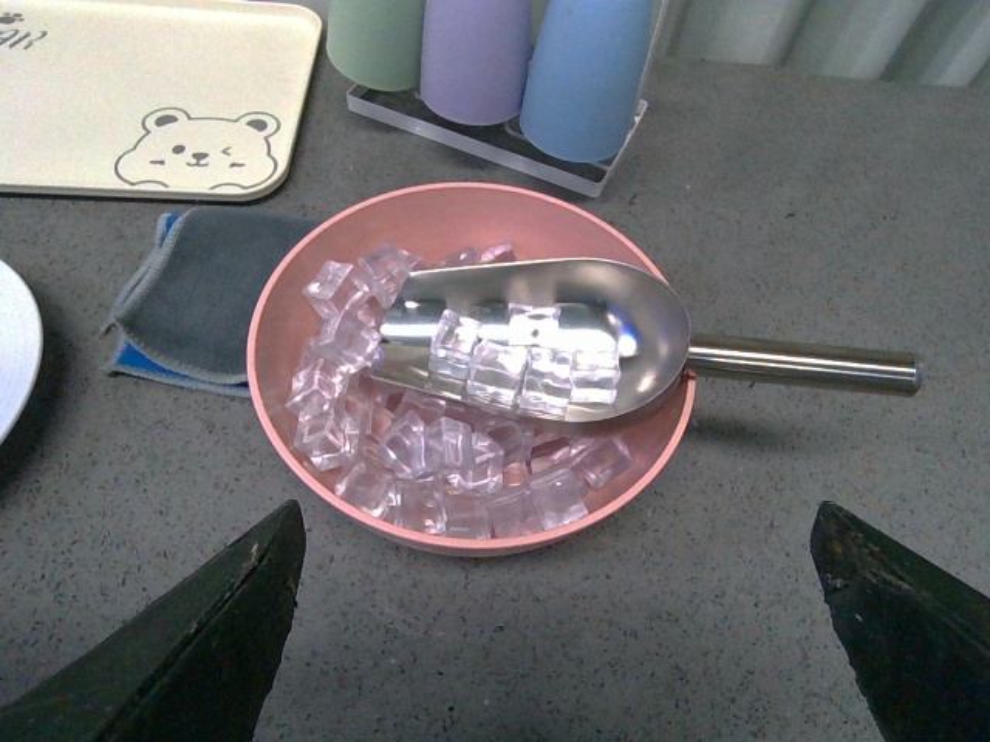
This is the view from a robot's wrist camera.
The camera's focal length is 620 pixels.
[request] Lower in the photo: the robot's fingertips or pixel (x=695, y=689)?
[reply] Pixel (x=695, y=689)
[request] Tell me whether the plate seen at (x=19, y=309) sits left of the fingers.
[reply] Yes
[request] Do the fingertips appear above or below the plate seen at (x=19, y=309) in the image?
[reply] Below
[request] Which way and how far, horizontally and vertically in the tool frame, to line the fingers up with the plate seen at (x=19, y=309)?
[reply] Left by 10.6 inches, down by 2.6 inches
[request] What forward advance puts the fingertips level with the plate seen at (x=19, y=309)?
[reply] 9.1 inches
